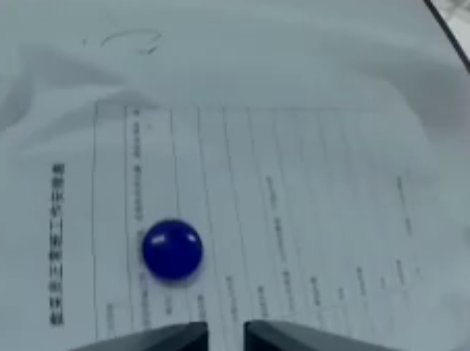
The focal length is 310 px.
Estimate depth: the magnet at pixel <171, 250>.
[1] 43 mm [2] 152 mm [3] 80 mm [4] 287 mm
[2] 152 mm
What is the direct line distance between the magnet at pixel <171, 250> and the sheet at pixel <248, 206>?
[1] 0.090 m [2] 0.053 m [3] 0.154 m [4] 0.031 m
[2] 0.053 m
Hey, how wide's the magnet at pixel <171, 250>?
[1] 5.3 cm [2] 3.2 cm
[2] 3.2 cm
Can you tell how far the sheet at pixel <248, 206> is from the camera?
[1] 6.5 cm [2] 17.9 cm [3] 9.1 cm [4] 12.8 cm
[2] 17.9 cm
